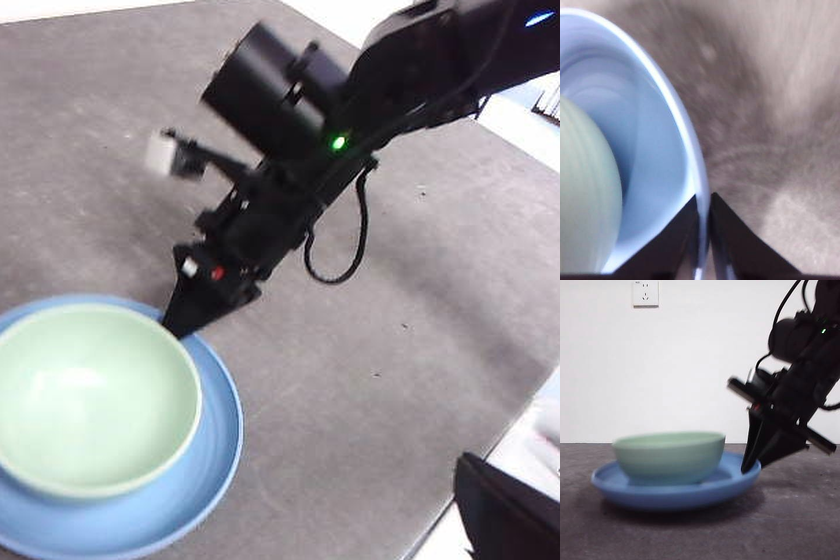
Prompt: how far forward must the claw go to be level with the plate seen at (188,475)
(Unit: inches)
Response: 10.0 inches

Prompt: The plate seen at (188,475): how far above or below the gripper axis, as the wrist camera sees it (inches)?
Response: down 6.8 inches

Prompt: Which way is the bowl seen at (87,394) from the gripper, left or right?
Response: left

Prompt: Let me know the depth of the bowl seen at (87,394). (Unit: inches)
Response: 17.3 inches

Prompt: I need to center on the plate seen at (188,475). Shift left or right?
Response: left

